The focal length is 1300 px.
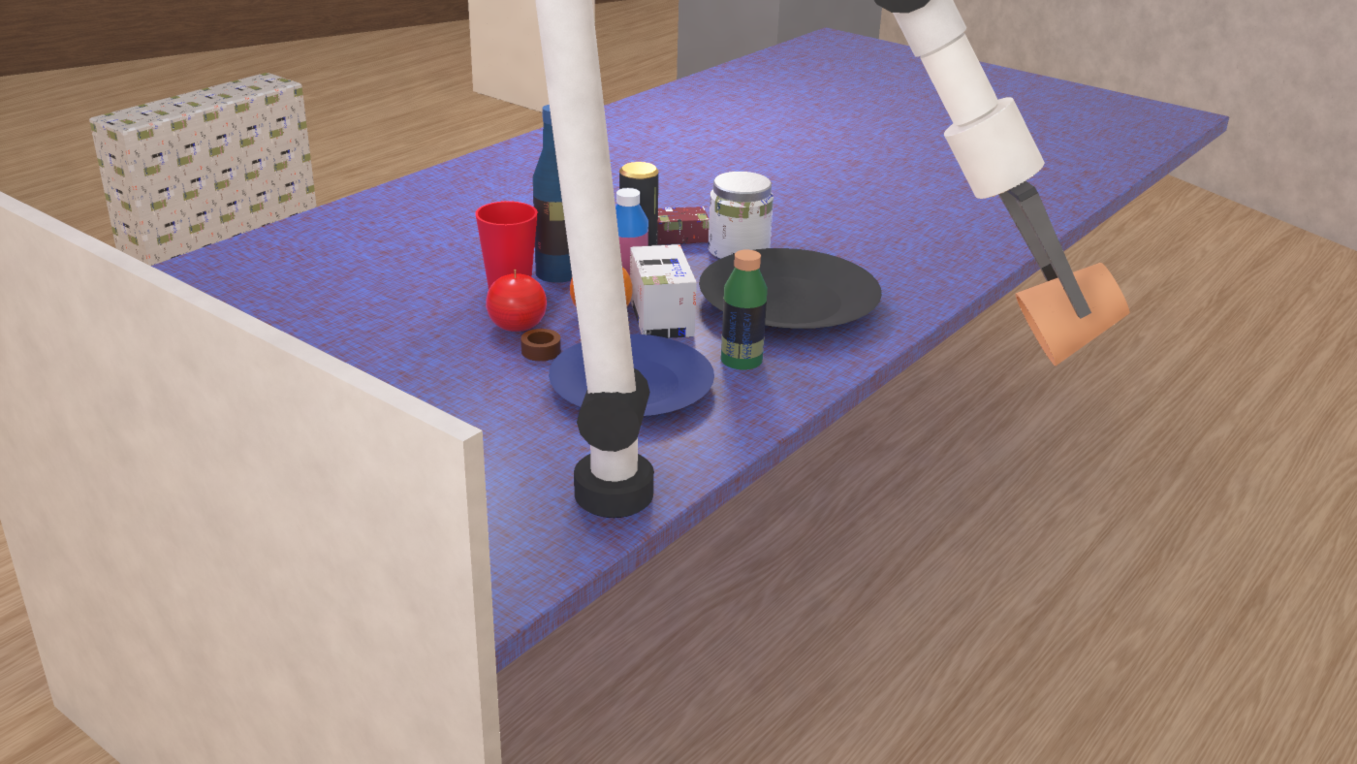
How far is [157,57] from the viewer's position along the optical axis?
4.620 m

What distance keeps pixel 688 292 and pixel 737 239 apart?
0.227 metres

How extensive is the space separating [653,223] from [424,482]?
31.85 inches

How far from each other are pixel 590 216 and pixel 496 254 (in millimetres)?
540

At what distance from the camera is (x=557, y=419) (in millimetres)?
1440

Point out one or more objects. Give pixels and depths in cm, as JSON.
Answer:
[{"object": "cup", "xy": [507, 238], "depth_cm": 164.1}, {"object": "box", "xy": [663, 291], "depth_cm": 157.6}]

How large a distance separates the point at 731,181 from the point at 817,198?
0.279 meters

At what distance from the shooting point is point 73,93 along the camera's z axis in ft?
13.954

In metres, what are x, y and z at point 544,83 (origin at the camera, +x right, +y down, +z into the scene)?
(-0.429, -0.951, 4.150)

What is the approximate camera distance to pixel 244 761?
149.7 centimetres

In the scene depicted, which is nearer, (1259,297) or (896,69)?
(896,69)

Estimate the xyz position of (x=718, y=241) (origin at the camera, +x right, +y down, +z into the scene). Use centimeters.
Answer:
(5.6, -19.3, 179.6)

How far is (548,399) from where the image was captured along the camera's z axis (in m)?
1.475

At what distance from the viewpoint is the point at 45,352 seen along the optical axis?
55.36 inches

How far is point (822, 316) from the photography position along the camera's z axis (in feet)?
5.459

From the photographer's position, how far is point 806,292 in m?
1.724

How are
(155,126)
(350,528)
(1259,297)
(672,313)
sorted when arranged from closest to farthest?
(350,528), (672,313), (155,126), (1259,297)

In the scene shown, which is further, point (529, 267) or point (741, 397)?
point (529, 267)
